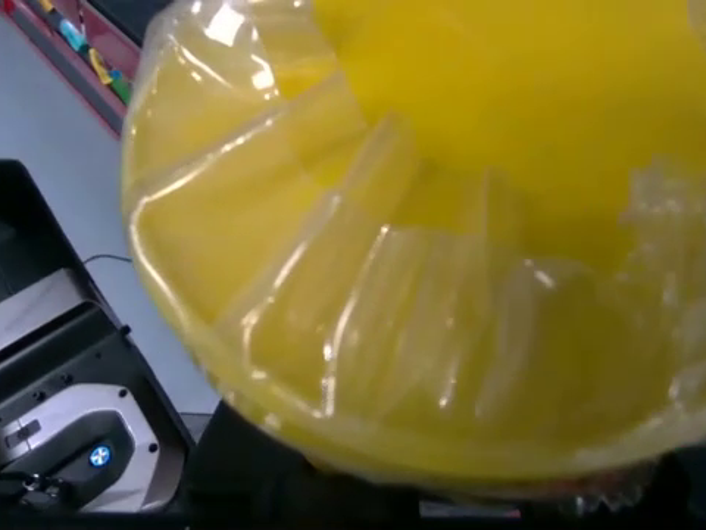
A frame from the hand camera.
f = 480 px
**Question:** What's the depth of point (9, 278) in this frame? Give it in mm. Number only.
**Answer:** 488

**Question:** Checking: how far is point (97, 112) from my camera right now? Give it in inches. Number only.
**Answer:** 67.6

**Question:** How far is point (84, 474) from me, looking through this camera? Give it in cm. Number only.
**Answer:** 40.9

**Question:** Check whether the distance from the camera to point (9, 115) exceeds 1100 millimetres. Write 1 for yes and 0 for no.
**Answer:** 1

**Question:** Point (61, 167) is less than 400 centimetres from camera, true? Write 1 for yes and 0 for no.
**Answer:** 1

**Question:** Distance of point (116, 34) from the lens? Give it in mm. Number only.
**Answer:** 477

